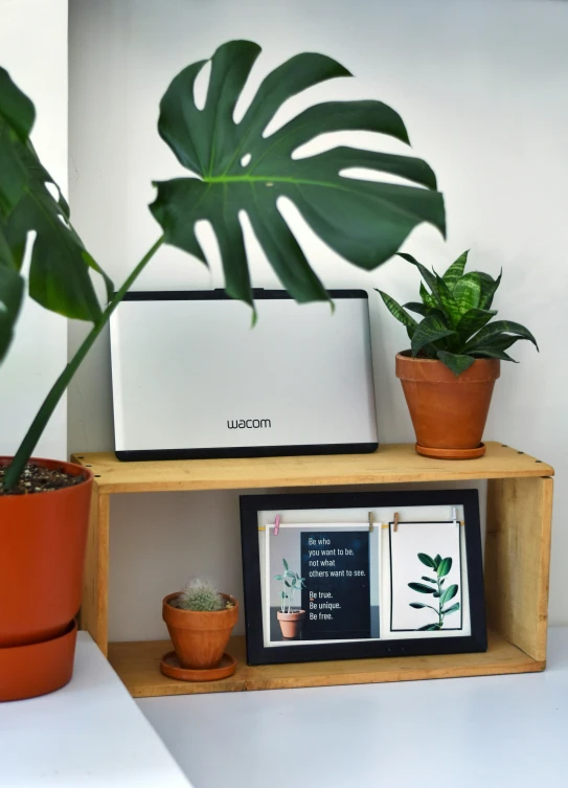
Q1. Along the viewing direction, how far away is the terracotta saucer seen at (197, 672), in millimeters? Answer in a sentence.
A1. Looking through the camera, the terracotta saucer seen at (197, 672) is about 1585 millimeters away.

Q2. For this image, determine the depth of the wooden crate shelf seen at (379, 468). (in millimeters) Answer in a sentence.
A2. The distance from the camera to the wooden crate shelf seen at (379, 468) is 1622 millimeters.

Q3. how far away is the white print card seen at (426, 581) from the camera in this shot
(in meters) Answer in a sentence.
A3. In camera coordinates, the white print card seen at (426, 581) has a depth of 1.674 meters.

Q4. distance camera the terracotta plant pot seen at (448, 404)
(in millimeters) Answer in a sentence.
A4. The range from the camera to the terracotta plant pot seen at (448, 404) is 1649 millimeters.

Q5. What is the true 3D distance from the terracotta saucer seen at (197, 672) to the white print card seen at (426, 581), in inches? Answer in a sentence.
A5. The Euclidean distance from the terracotta saucer seen at (197, 672) to the white print card seen at (426, 581) measures 10.7 inches.

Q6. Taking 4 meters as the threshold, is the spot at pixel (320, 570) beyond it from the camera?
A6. Nope.

